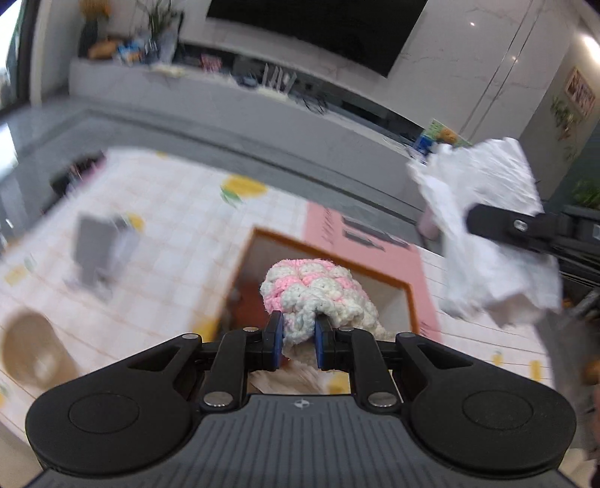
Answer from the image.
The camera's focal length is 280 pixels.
1. Would you say the spot at pixel (199, 204) lies more than 0.18 m from where the camera is?
Yep.
2. Find the real distance, not the image one, between the spot at pixel (199, 204) and the spot at pixel (327, 64). Answer in meters.
roughly 1.49 m
3. From the spot at pixel (400, 338), how far is the spot at pixel (314, 154) (meters)?
Roughly 1.64 m in a straight line.
4. As seen in the photo, which lies farther from the camera: the spot at pixel (400, 338) or the spot at pixel (176, 40)?
The spot at pixel (176, 40) is the farther one.
5. Find the distance between the spot at pixel (327, 64) and the camera. Answer in meters.
It's roughly 1.44 m from the lens.
6. Please verify whether the lens is less than 1 m from the spot at pixel (288, 172).
Nope.
7. camera to the spot at pixel (314, 154) distance pls
Answer in meters.
Looks like 1.62 m.
